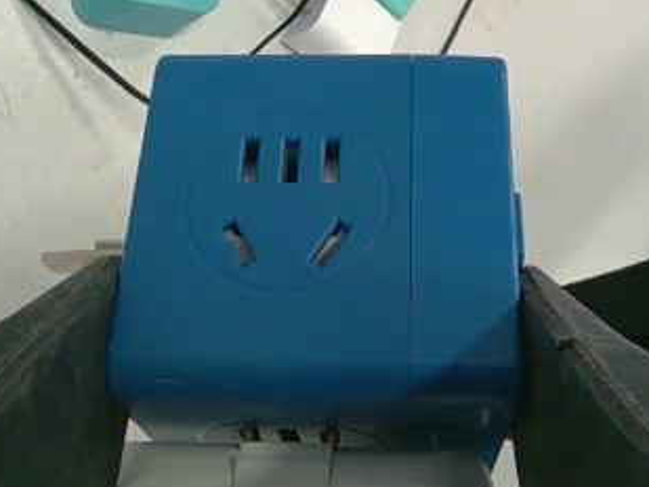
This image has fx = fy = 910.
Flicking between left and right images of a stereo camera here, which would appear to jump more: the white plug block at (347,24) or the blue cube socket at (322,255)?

the blue cube socket

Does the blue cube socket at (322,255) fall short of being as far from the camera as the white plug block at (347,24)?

yes

